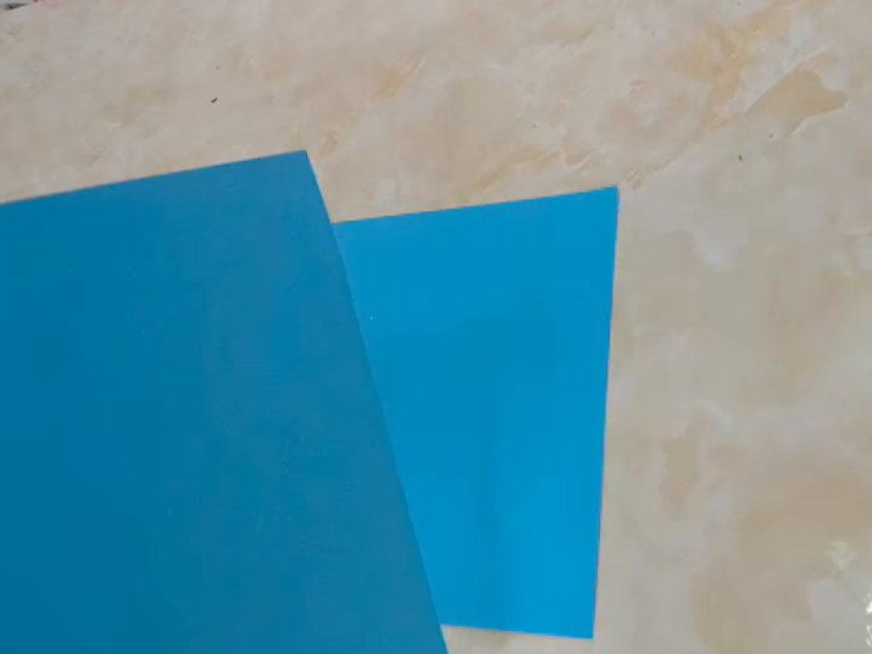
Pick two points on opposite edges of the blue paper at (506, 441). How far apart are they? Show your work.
True size ≈ 19.6 cm
Edges: (476, 207), (531, 632)
Size in the image = √((531 - 476)² + (632 - 207)²) = 429 px
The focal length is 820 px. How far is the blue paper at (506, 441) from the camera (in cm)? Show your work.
Depth = focal length · true size / size in the image = 820 · 19.6 / 429 = 37.5 cm
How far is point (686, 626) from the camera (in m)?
0.31
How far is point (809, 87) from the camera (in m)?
0.38
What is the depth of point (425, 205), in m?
0.44
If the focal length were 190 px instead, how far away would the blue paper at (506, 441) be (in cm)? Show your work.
Depth = focal length · true size / size in the image = 190 · 19.6 / 429 = 8.7 cm
